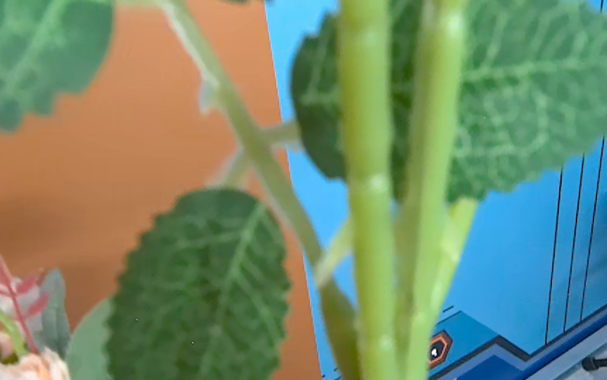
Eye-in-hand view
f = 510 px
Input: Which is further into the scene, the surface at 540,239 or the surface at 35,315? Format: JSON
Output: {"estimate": "surface at 540,239"}
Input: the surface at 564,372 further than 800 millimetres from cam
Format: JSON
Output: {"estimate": false}
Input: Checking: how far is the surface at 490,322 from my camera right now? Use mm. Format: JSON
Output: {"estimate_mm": 582}
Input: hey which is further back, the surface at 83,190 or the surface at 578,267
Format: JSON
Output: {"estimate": "surface at 578,267"}
